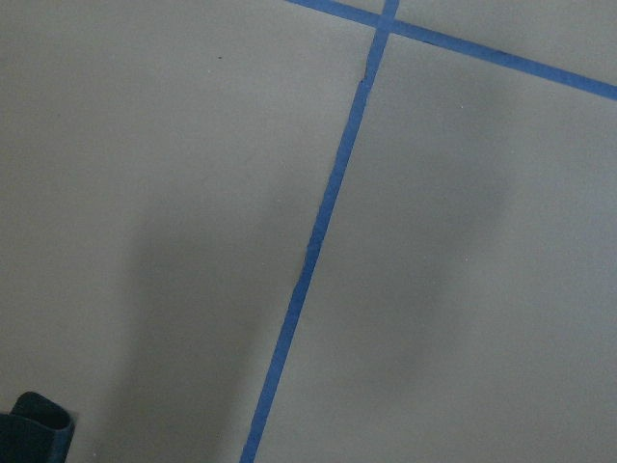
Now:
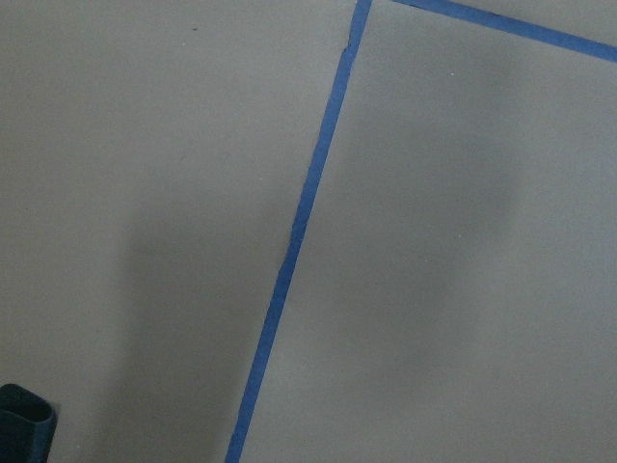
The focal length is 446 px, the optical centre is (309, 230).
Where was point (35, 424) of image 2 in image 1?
[54, 432]
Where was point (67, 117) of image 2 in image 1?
[96, 136]
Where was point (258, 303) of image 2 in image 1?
[273, 319]
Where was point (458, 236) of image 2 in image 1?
[465, 260]
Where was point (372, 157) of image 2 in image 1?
[385, 183]
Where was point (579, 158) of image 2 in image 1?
[580, 189]
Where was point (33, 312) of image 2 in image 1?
[55, 322]
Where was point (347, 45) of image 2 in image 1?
[364, 77]
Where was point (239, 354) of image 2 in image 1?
[253, 368]
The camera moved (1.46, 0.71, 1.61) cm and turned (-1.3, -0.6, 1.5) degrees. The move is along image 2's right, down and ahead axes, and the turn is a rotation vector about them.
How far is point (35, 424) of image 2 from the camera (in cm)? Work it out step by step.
Match in image 1: (54, 432)
Lens distortion: small
Without the rotation = (54, 432) rotated by (1.3, 0.6, -1.5) degrees = (68, 425)
Disparity in x = 68 − 35 = 33 px
Pixels from centre = 68 − 309 = -241 px
Depth = (focal length × move right − pixels from centre × move ahead) ÷ disparity = (446 × 1.46 − (-241) × 1.61) ÷ 33 = (651.16 − (-388.01)) ÷ 33 = 1039.17 ÷ 33 = 31.5 cm
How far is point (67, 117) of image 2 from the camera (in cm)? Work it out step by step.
Match in image 1: (96, 136)
Lens distortion: small
Without the rotation = (96, 136) rotated by (1.3, 0.6, -1.5) degrees = (98, 131)
Disparity in x = 98 − 67 = 31 px
Pixels from centre = 98 − 309 = -211 px
Depth = (focal length × move right − pixels from centre × move ahead) ÷ disparity = (446 × 1.46 − (-211) × 1.61) ÷ 31 = (651.16 − (-339.71)) ÷ 31 = 990.87 ÷ 31 = 32.0 cm
